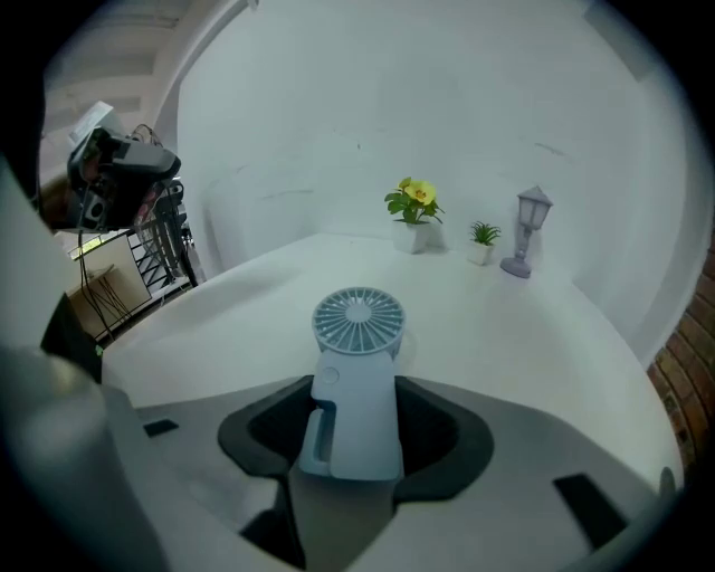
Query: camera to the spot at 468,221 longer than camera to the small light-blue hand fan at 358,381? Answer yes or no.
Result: yes
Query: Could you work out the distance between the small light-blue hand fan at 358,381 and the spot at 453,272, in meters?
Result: Around 0.284 meters.
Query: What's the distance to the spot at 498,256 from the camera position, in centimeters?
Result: Looks like 35.3 centimeters.
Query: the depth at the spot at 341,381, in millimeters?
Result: Roughly 89 millimeters.
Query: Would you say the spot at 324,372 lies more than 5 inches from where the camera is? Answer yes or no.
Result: no
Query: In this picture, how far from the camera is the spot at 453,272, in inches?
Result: The camera is 11.5 inches from the spot at 453,272.
